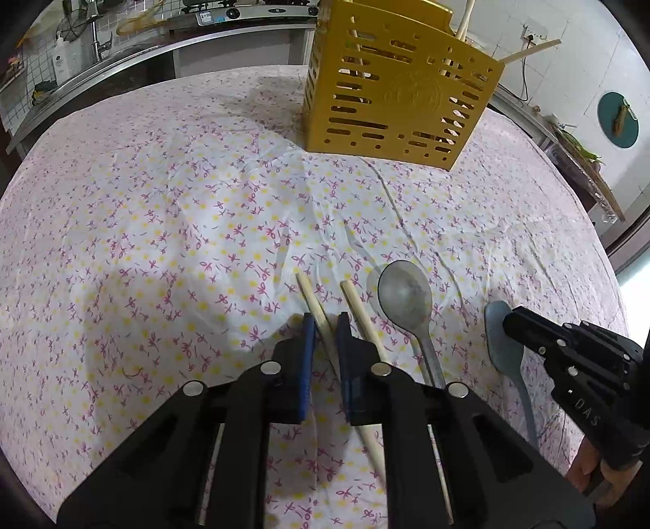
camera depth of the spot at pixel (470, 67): 13 cm
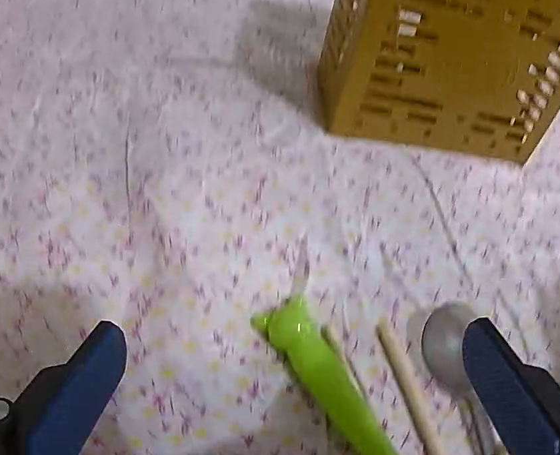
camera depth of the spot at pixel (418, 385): 16 cm
